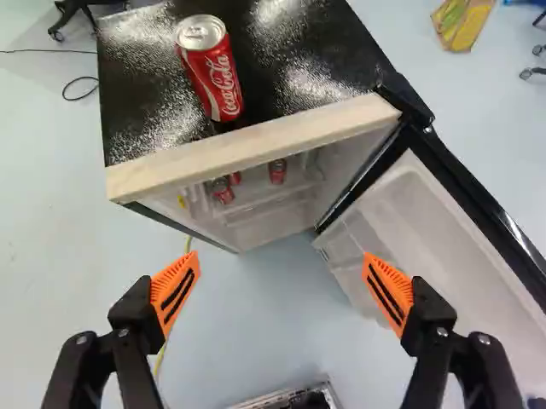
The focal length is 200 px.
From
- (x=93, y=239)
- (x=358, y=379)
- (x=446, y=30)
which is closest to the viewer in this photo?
(x=358, y=379)

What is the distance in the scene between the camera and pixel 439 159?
0.962ft

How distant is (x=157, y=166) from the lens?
27.8 centimetres

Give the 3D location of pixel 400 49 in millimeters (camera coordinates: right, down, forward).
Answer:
(898, -1216, 1504)

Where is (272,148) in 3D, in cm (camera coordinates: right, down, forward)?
(-1.2, -8.9, 28.7)

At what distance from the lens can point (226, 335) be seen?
2.998ft

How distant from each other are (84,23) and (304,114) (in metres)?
2.40

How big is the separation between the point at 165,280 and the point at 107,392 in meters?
1.21

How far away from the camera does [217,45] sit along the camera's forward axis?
8.20 inches

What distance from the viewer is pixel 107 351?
0.10 meters

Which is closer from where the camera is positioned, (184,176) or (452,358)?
(452,358)

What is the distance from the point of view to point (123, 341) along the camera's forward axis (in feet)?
0.32

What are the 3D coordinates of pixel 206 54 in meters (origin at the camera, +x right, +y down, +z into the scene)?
(-0.077, -0.163, 0.209)

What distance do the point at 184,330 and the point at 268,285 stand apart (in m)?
0.42

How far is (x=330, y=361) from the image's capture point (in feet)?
2.94

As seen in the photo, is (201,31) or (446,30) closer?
(201,31)

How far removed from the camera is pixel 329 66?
0.34 metres

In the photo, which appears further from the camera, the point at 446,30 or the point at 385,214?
the point at 446,30

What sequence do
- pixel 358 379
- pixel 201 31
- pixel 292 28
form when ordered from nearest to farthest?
pixel 201 31 < pixel 292 28 < pixel 358 379

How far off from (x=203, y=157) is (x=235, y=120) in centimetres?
7.5

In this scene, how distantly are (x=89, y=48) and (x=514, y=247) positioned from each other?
2.42 meters

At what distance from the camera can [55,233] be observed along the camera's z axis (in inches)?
40.56

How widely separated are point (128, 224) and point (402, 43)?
2238 mm
